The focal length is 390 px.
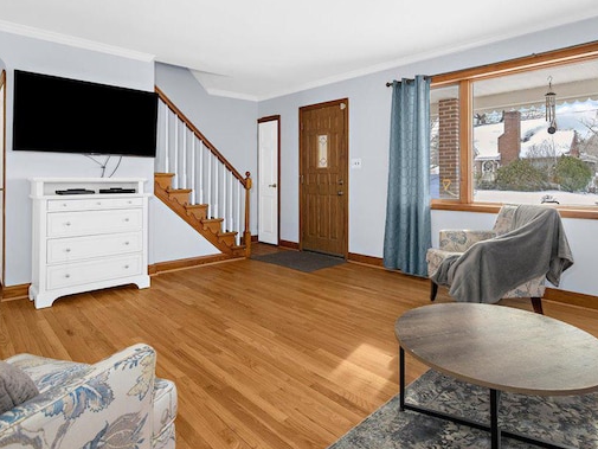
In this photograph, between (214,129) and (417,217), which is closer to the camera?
(417,217)

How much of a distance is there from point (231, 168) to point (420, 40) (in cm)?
293

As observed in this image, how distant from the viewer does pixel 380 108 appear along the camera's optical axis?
465cm

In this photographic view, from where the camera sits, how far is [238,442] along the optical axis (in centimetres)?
172

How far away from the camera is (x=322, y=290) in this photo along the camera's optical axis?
12.8 feet

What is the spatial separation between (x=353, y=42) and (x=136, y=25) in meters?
2.06

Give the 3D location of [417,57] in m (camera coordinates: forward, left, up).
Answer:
(4.19, -1.34, 1.89)

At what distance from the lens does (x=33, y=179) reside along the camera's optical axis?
3514mm

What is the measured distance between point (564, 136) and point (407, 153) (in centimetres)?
149

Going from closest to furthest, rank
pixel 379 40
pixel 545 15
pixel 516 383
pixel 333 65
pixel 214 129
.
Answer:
pixel 516 383, pixel 545 15, pixel 379 40, pixel 333 65, pixel 214 129

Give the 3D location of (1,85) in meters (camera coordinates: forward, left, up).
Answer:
(3.72, 2.80, 1.32)

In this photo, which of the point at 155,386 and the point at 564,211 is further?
the point at 564,211

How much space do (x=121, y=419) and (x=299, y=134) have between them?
518cm

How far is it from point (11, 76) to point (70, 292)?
203 cm

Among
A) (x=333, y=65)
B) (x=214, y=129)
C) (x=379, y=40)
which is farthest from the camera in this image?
(x=214, y=129)

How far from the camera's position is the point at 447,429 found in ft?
5.71

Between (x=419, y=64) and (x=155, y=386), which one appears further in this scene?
(x=419, y=64)

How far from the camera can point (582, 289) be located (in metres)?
3.27

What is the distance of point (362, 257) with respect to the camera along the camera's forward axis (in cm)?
503

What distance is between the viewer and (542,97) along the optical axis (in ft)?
11.5

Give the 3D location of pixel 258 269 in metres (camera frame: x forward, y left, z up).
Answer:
(4.86, 0.49, -0.55)

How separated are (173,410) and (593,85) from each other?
3967 millimetres

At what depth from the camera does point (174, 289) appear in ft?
13.3
